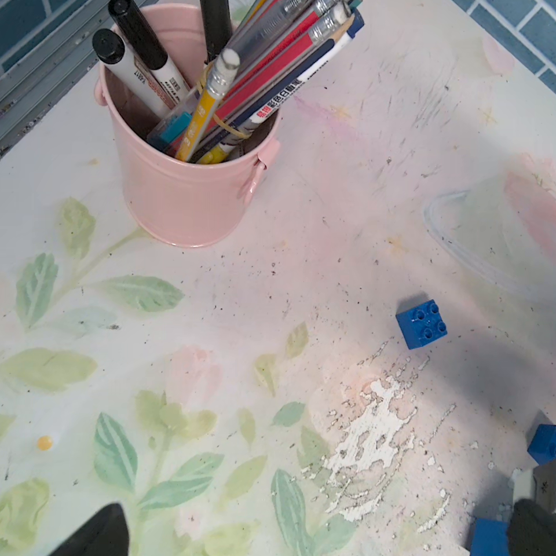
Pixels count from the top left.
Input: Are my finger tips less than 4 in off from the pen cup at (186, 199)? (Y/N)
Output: N
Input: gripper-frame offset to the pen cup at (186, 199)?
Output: left: 3.1 in; up: 1.0 in; forward: 6.5 in
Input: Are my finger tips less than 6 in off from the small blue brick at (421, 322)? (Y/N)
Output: N
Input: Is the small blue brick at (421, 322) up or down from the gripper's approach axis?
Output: down
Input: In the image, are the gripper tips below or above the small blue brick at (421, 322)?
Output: below
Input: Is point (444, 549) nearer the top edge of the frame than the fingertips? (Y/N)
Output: N
